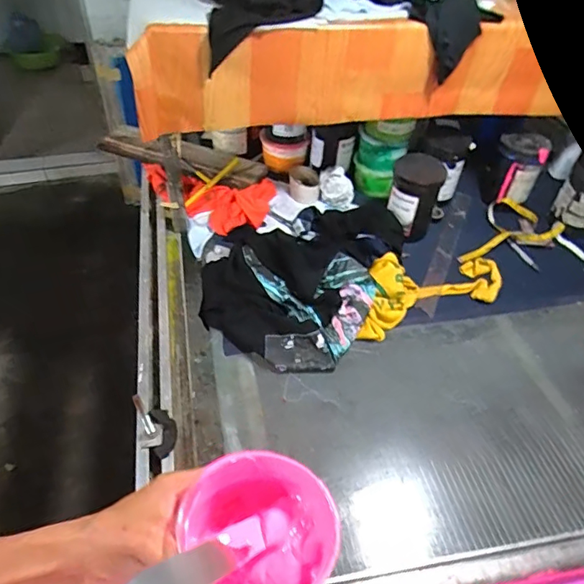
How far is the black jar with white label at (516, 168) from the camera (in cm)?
115.3
